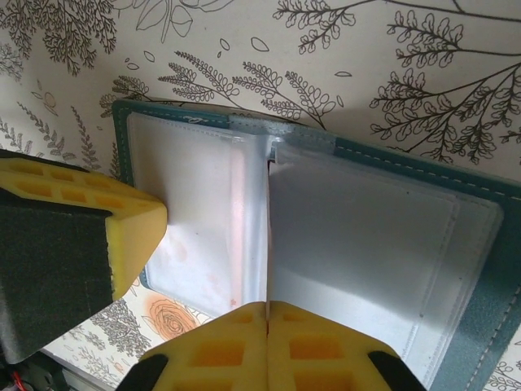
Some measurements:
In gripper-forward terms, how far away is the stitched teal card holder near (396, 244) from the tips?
About 20mm.
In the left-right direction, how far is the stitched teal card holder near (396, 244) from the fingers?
44mm right or so.
